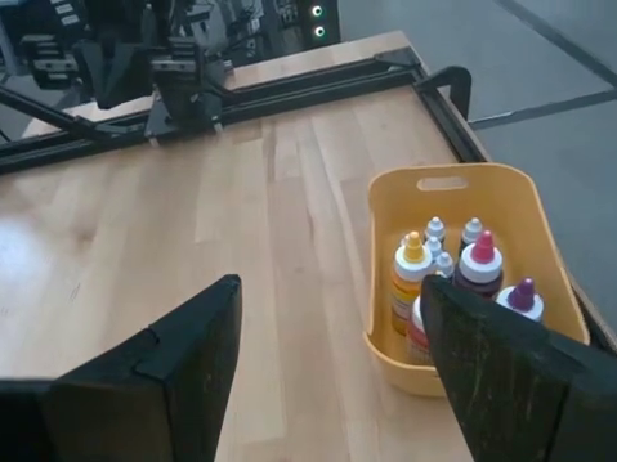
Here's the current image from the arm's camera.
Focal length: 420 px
Could you estimate how far the spot at pixel <174, 49> is from the camera, in centimeters? Answer in a sentence.
Answer:
The depth at the spot at pixel <174, 49> is 46.0 cm.
Between the spot at pixel <199, 241> and the spot at pixel <459, 176>, what's the distance, in centimeters? Answer in a sentence.
Answer:
As the crow flies, the spot at pixel <199, 241> to the spot at pixel <459, 176> is 30.2 cm.
Estimate the camera's range to the spot at pixel <227, 99>. Use centimeters. Answer in a sentence.
Answer:
The spot at pixel <227, 99> has a depth from the camera of 69.1 cm.
